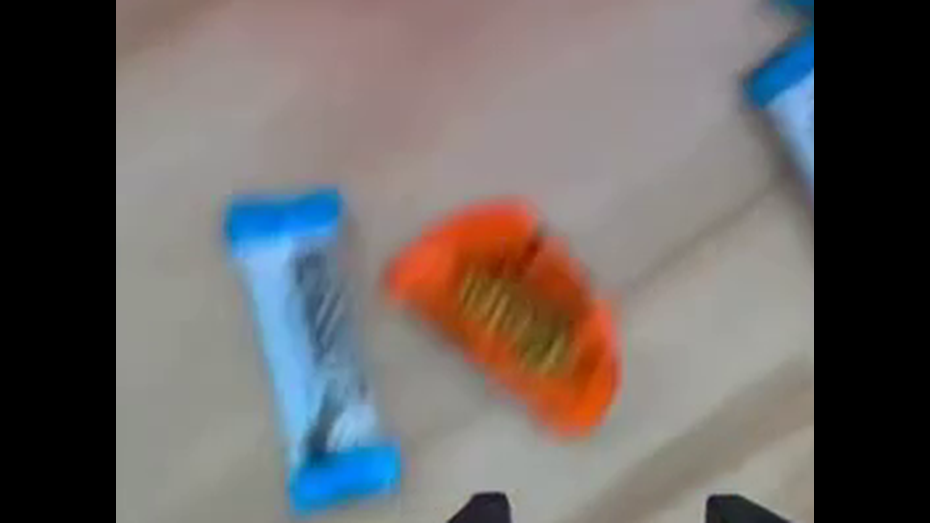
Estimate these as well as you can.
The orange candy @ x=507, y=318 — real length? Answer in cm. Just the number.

7.9

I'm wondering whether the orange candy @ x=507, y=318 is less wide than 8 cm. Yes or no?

yes

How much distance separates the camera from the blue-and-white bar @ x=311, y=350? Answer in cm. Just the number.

26.1

